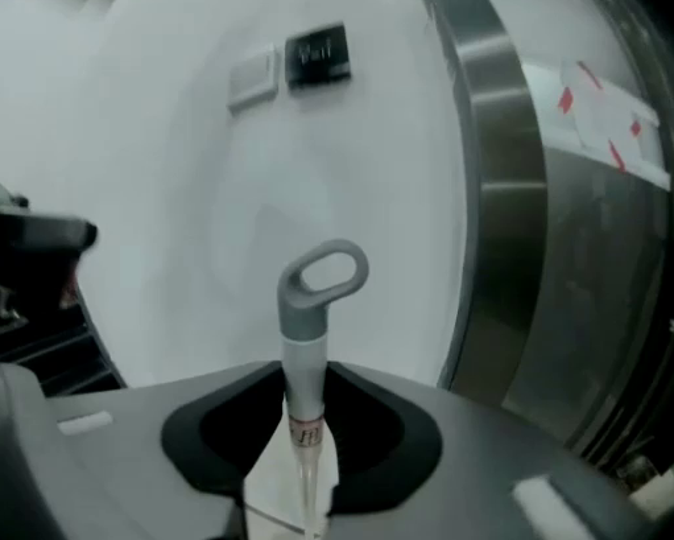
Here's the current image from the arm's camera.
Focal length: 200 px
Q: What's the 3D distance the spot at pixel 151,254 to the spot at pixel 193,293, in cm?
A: About 17.3 cm.
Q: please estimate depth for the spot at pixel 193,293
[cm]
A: About 32.8 cm.
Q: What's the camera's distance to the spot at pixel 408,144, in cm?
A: About 19.5 cm.
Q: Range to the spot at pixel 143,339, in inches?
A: About 17.7 in.
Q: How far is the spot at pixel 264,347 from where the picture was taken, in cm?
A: About 30.4 cm.
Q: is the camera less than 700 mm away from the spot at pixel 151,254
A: Yes.
